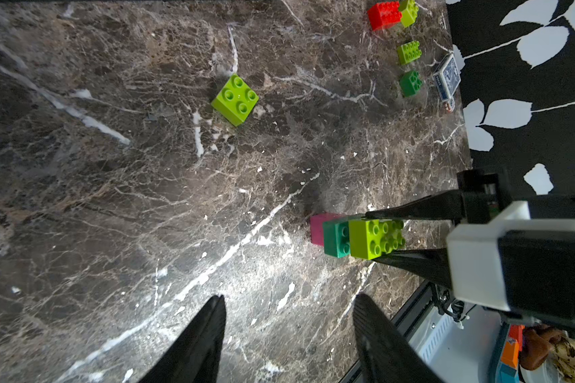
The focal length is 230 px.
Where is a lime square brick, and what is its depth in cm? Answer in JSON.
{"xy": [234, 102], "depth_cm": 20.9}
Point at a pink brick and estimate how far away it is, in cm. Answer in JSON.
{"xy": [314, 223], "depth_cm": 26.9}
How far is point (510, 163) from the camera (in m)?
0.61
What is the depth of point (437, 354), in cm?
43.1
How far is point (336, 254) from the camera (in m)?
0.22
